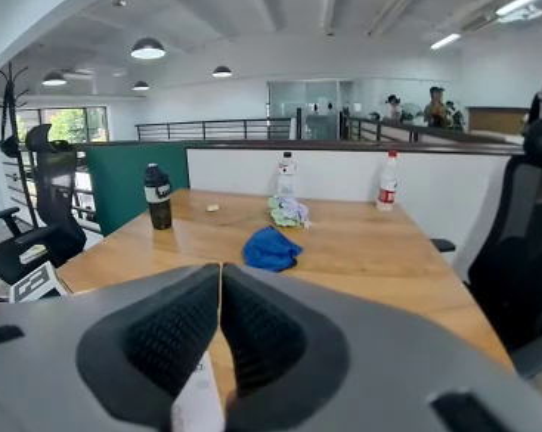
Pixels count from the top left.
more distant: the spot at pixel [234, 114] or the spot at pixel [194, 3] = spot at pixel [234, 114]
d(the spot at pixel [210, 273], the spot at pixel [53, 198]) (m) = 1.560
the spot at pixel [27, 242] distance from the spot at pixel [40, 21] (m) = 1.837
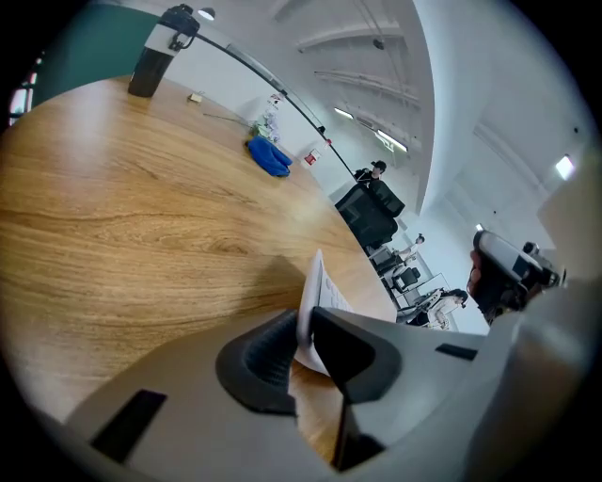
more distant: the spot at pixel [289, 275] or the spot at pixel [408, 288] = spot at pixel [408, 288]
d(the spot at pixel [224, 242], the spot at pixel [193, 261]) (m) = 0.039
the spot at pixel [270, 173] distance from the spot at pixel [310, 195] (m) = 0.201
